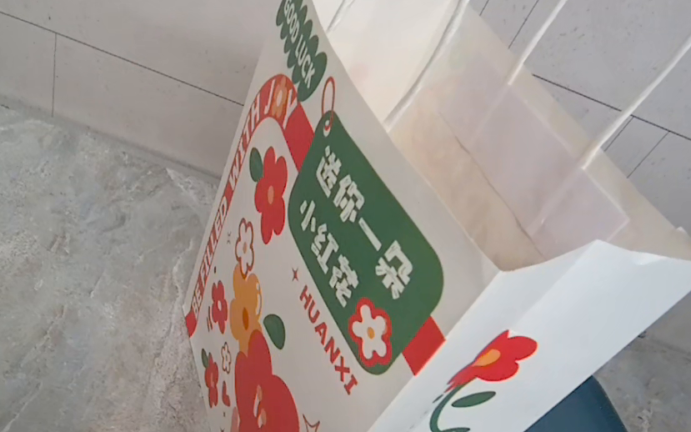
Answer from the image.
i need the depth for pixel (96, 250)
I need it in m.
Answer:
Around 0.449 m.
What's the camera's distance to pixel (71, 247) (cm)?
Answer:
That's 43.9 cm.
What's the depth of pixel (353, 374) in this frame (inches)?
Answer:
9.1 in, roughly.
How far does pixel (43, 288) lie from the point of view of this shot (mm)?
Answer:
Its depth is about 398 mm.
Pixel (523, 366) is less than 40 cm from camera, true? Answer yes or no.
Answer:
Yes.
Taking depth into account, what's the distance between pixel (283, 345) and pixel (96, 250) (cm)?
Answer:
Straight line: 24.7 cm.
